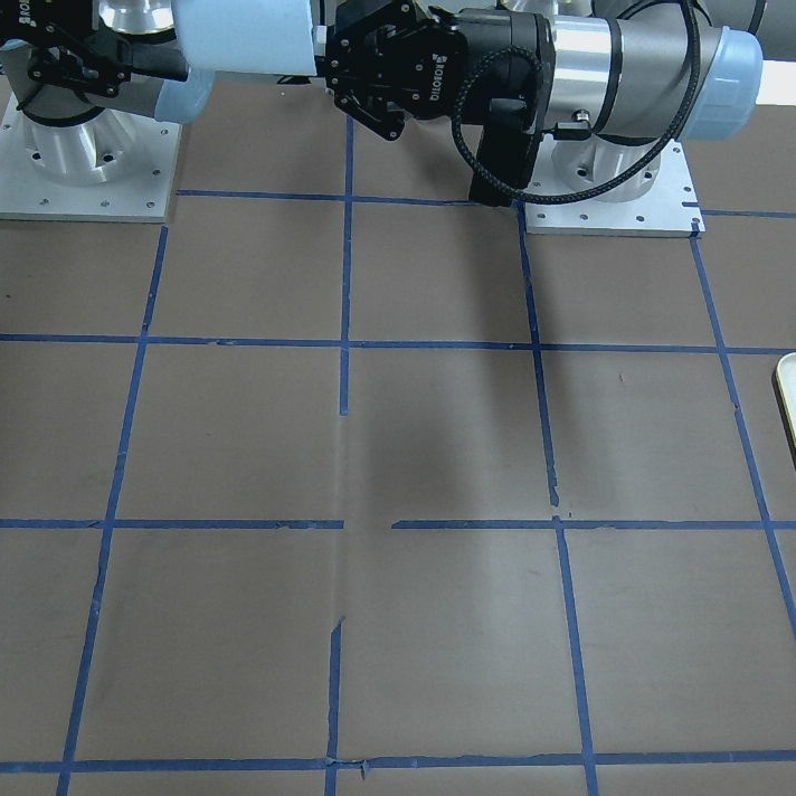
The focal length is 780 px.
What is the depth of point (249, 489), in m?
0.868
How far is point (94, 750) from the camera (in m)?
0.730
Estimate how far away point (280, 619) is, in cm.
79.9
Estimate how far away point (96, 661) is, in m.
0.769
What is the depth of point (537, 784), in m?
0.732
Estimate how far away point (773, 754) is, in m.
0.755
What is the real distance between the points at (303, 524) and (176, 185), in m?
0.542
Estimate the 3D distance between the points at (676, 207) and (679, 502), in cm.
45.0
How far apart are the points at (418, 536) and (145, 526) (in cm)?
29.5
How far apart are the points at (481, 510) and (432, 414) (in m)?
0.134
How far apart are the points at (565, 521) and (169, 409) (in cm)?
47.4
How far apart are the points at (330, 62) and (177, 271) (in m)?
0.547
